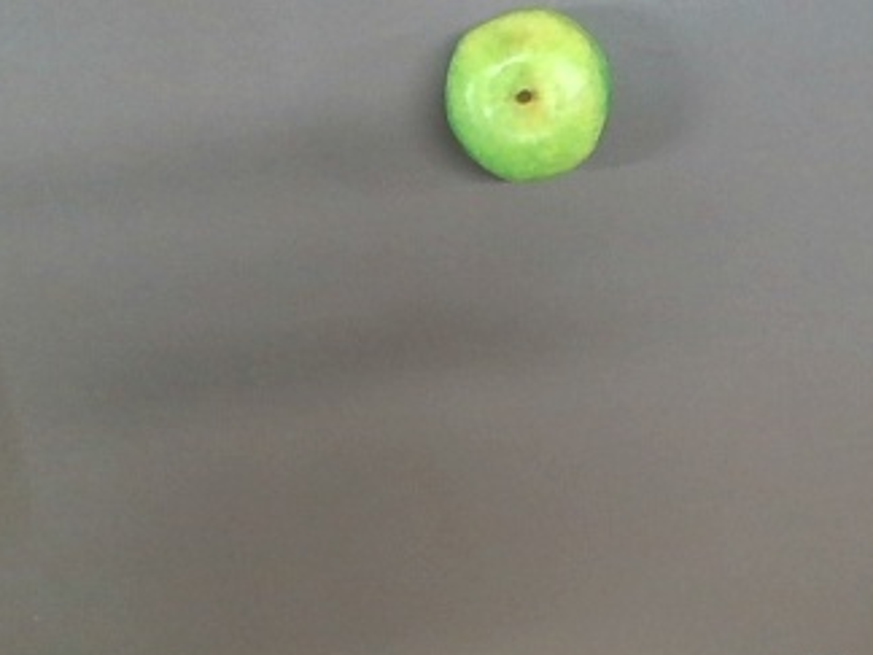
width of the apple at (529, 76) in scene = 7.6 centimetres
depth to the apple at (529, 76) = 47.3 centimetres
